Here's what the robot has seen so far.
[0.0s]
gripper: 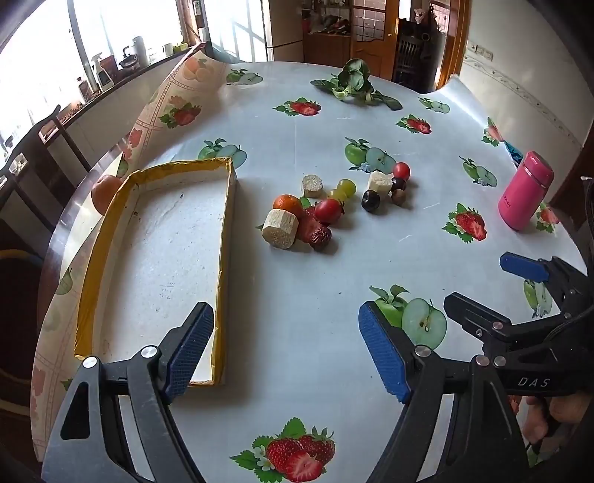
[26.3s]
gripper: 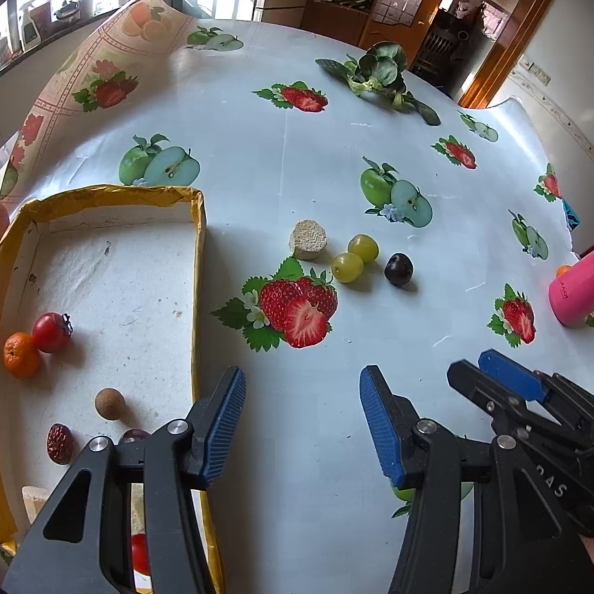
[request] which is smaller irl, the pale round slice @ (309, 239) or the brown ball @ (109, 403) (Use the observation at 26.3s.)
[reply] the brown ball
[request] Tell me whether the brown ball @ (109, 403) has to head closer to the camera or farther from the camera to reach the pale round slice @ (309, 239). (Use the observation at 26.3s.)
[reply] farther
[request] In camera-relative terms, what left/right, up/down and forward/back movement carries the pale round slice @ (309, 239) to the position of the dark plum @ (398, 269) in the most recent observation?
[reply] right by 7.5 centimetres, down by 2.3 centimetres, forward by 0.3 centimetres
